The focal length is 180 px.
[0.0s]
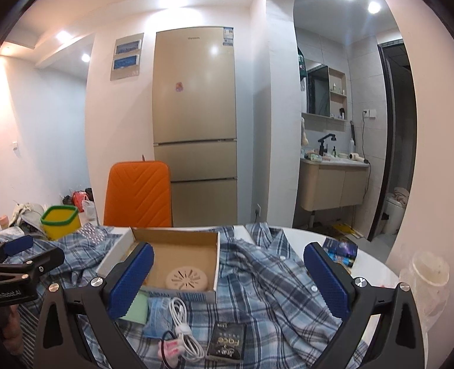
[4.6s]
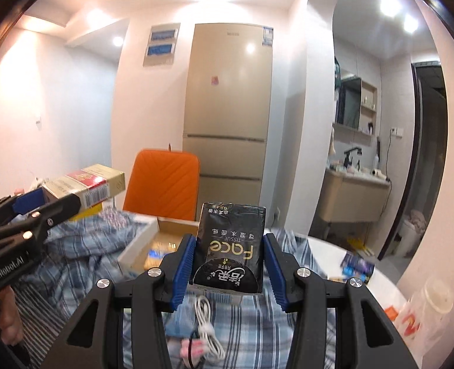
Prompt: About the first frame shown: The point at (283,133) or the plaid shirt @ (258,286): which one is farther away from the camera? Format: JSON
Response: {"value": "point at (283,133)"}

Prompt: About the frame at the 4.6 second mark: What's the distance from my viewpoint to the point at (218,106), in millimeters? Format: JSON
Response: {"value_mm": 1003}

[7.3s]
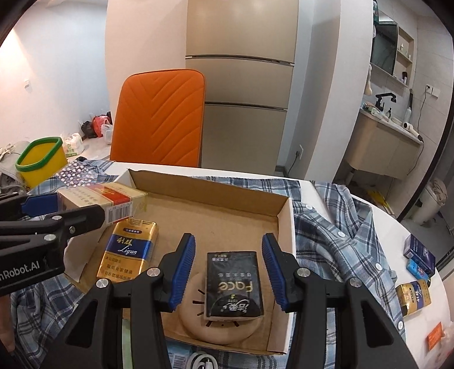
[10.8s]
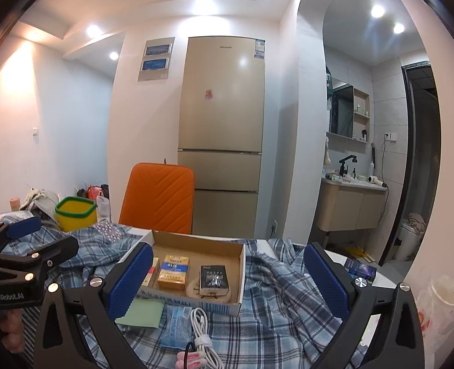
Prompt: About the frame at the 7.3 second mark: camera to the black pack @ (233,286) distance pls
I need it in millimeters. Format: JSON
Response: {"value_mm": 132}

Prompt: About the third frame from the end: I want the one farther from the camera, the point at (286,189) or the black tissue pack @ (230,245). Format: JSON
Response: {"value": "point at (286,189)"}

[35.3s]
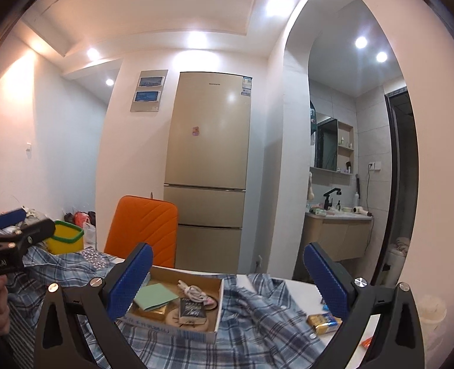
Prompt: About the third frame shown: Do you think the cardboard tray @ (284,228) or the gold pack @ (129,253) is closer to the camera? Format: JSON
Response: {"value": "gold pack"}

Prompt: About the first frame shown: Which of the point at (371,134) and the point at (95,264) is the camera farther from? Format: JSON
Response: {"value": "point at (371,134)"}

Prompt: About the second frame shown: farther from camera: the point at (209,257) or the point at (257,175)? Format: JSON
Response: {"value": "point at (257,175)"}

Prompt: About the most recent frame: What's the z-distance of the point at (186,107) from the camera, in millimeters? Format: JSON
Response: {"value_mm": 1090}

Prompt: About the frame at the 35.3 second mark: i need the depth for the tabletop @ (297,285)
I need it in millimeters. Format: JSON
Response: {"value_mm": 435}

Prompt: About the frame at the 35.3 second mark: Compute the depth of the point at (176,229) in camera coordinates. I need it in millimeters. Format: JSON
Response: {"value_mm": 669}

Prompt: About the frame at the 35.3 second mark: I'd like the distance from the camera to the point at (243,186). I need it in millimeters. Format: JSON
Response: {"value_mm": 1132}

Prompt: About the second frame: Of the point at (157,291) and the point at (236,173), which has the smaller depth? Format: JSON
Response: {"value": "point at (157,291)"}

